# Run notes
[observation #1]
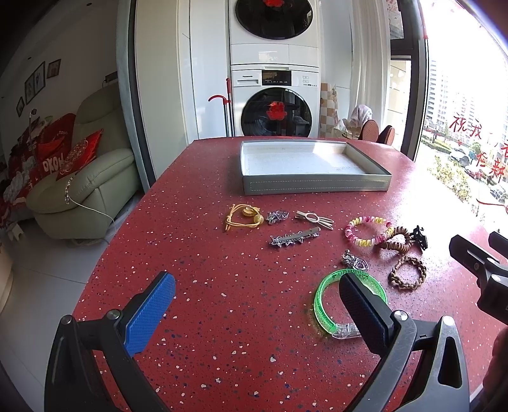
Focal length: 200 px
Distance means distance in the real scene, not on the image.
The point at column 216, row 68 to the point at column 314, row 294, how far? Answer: 136.3 centimeters.
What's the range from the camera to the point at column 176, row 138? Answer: 99.3 centimeters.
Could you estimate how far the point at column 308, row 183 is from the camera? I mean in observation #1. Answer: 30.9 centimeters.
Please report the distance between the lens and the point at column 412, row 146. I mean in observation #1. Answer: 85.5 centimeters.
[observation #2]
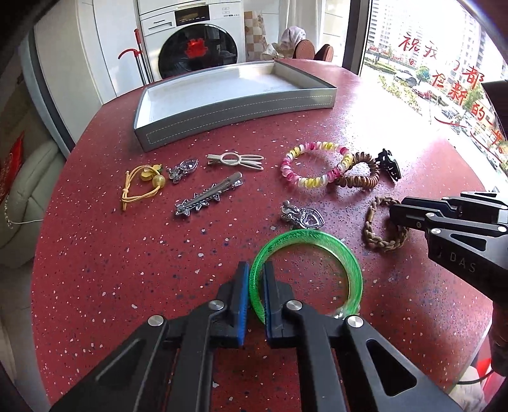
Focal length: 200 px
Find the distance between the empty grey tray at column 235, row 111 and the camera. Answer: 21.4 centimeters.
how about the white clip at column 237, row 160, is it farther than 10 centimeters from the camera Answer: Yes.
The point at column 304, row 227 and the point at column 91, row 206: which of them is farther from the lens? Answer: The point at column 91, row 206.
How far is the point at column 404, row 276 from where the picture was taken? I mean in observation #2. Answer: 11.9 centimeters.
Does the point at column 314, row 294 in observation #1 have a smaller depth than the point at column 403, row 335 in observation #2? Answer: No.
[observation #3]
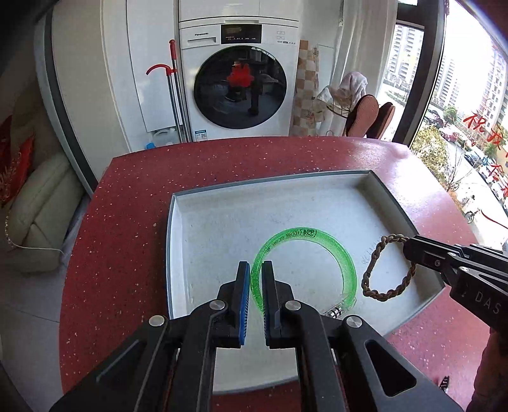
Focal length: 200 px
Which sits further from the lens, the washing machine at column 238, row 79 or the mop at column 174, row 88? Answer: The washing machine.
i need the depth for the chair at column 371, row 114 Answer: 63.0 centimeters.
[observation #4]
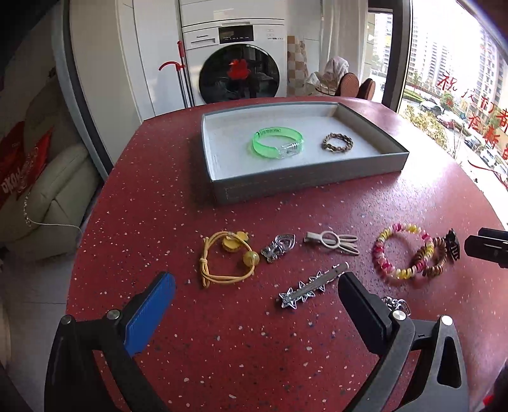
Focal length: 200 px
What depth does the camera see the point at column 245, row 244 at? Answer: 16.6 centimeters.
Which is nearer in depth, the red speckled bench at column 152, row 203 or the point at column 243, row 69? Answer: The red speckled bench at column 152, row 203.
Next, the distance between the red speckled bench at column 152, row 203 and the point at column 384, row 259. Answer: 26.2 centimeters.
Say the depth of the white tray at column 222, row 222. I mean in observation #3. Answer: 23.2 centimeters.
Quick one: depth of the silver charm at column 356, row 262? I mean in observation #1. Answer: 19.4 centimeters.
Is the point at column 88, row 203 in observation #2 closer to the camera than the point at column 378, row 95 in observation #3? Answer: Yes.
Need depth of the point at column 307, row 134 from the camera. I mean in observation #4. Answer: 30.0 centimeters.
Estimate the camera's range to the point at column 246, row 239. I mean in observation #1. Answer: 24.1 centimeters.
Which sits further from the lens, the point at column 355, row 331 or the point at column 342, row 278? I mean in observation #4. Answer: The point at column 355, row 331.
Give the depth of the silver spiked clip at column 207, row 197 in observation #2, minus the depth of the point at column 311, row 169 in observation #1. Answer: -23.1 centimeters.
